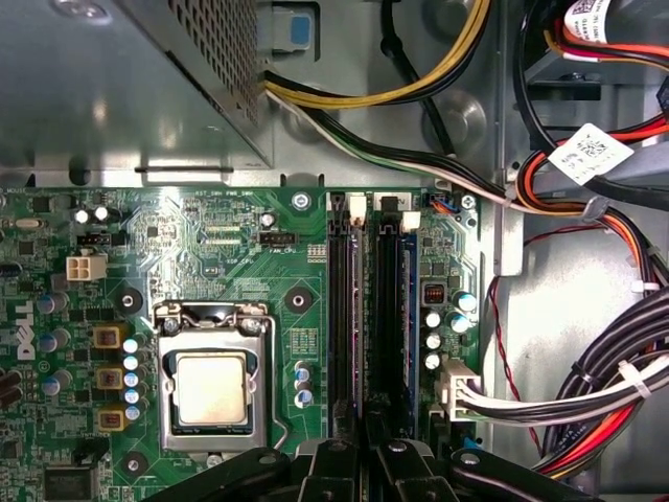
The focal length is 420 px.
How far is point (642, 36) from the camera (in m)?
0.138
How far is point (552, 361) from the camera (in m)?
0.203
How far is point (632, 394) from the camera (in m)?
0.129
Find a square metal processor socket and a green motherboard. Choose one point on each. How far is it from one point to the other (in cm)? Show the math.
Square metal processor socket: at (210, 379), depth: about 17.9 cm
Green motherboard: at (91, 258), depth: about 17.0 cm
Offset in the image plane: about 7.0 cm
Depth offset = 17.9 - 17.0 = 0.9 cm
Straight-line distance = sqrt(offset in the image plane^2 + depth offset^2) = sqrt(7.0^2 + 0.9^2) = 7.1 cm
